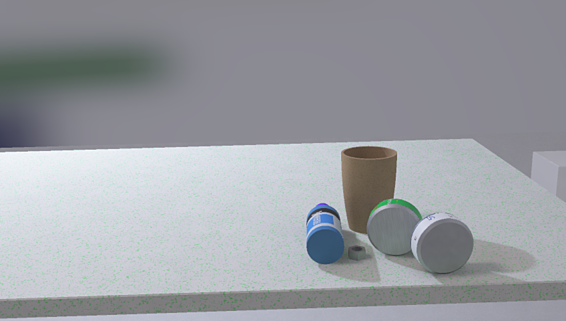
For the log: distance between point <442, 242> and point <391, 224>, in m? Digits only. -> 0.09
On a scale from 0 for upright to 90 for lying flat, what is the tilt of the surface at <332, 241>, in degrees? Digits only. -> 0
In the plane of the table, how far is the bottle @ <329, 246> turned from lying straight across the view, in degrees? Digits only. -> 88
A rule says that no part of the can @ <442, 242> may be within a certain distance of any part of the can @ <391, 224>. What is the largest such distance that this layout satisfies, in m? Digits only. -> 0.03
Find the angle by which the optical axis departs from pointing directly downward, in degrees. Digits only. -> 75
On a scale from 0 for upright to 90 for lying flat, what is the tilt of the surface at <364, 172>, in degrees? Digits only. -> 2
